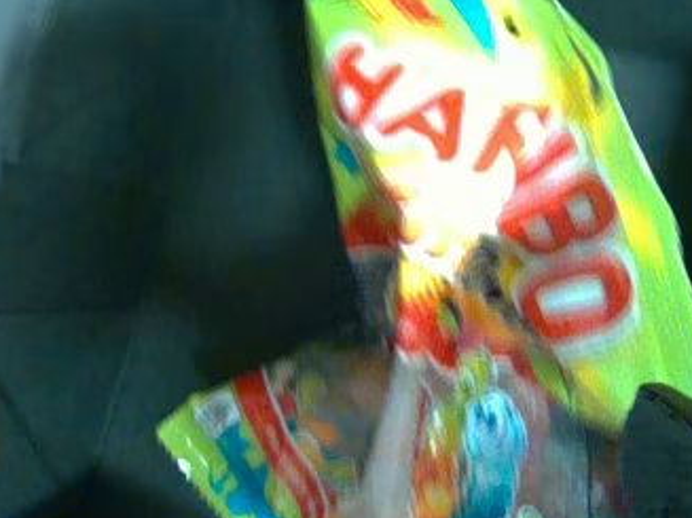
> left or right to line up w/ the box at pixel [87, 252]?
Left.
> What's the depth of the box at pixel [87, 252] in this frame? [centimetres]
20.3 centimetres.
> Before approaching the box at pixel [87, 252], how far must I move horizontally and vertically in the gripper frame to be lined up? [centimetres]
6.2 centimetres left and 3.7 centimetres down.
